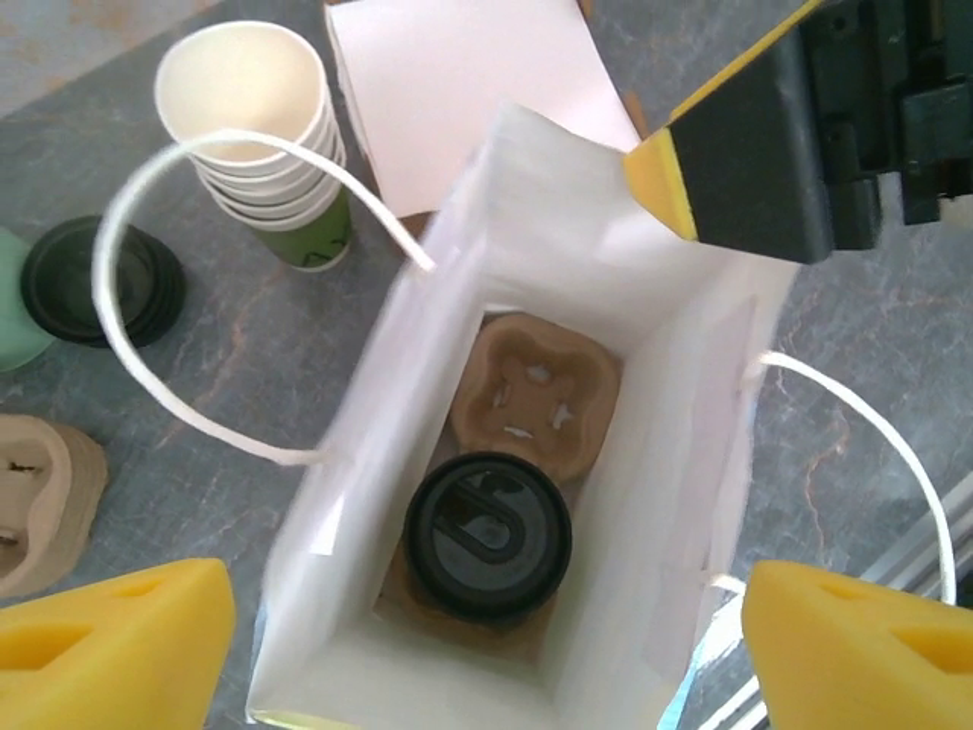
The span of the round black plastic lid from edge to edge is 8 cm.
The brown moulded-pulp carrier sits 44 cm from the camera.
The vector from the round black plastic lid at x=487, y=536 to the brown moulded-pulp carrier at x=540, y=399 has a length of 16 cm.
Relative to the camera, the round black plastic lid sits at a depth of 31 cm.
